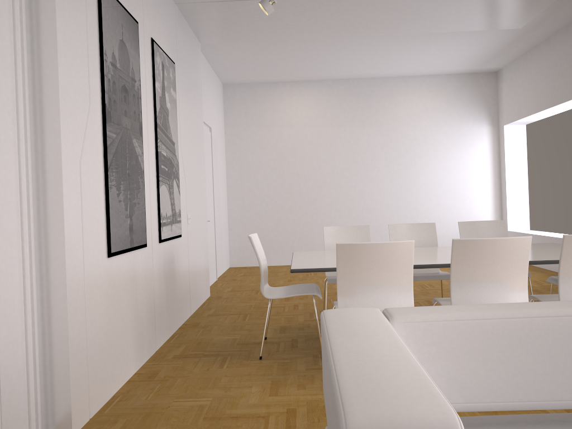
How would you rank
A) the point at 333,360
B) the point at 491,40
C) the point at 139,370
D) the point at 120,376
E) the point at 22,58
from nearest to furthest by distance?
1. the point at 333,360
2. the point at 22,58
3. the point at 120,376
4. the point at 139,370
5. the point at 491,40

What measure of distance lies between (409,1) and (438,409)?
17.7 feet

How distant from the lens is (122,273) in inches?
134

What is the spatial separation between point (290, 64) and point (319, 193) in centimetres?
248

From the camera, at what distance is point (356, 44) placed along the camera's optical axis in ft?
24.2

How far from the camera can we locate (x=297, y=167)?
9432mm

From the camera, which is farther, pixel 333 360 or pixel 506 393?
pixel 506 393

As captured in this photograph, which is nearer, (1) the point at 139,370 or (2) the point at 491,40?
(1) the point at 139,370

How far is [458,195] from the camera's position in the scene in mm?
9347

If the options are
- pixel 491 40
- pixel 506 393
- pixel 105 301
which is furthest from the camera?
pixel 491 40

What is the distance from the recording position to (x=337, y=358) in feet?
3.38

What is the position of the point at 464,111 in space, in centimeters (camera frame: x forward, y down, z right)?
(934, -175, 336)

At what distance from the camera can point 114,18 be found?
339cm

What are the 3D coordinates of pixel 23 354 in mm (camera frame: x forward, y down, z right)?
(2457, 748, -1301)

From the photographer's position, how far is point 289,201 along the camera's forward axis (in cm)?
944

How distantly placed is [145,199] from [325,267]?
1568 mm

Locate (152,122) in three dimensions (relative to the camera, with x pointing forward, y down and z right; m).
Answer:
(4.22, -0.69, -1.14)

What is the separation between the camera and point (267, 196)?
9.45 meters

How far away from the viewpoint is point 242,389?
3175 millimetres

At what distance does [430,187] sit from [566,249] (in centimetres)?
649

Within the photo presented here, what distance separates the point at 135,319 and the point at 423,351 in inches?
108

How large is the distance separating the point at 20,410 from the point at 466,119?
876cm

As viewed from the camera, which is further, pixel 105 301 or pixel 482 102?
pixel 482 102
